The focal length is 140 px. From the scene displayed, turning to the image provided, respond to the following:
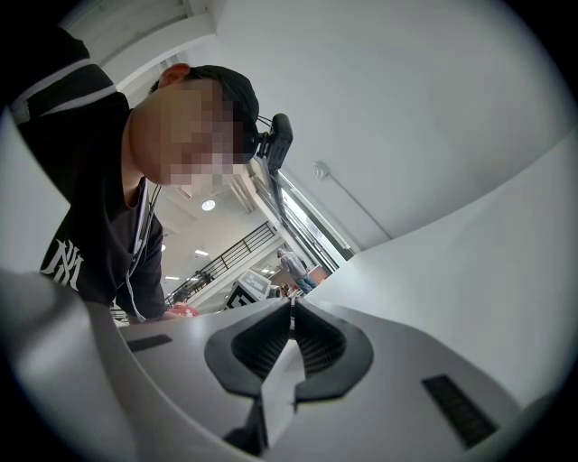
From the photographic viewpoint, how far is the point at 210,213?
641.1cm

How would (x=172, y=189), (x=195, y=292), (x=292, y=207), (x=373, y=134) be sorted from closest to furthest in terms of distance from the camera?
1. (x=373, y=134)
2. (x=292, y=207)
3. (x=172, y=189)
4. (x=195, y=292)

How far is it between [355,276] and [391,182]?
407mm

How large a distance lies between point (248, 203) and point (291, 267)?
14.020 ft

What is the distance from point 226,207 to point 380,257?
719.8cm

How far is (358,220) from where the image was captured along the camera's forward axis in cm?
78.3

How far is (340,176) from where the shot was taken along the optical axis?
2.267 feet

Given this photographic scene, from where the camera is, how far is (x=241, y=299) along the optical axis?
242 millimetres

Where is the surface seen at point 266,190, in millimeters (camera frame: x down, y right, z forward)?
(-1367, -870, 4646)

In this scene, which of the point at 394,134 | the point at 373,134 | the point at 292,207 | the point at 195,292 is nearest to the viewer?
the point at 394,134

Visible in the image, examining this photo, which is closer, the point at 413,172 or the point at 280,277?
the point at 413,172

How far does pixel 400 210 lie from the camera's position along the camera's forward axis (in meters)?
0.480

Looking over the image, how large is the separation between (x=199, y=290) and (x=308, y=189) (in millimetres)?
7395

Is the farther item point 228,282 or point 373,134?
point 228,282

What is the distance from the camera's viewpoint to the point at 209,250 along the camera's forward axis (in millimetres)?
6221

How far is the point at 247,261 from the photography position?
6032mm

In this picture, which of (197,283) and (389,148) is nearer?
(389,148)

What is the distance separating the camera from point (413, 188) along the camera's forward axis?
1.230ft

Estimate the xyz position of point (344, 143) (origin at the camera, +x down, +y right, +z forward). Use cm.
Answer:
(-38.1, 23.5, 52.3)

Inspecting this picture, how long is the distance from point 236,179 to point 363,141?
5.155 meters

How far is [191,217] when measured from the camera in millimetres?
5960

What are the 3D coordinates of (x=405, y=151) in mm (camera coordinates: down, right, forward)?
(-252, 366, 322)

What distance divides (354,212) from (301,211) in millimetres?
2042
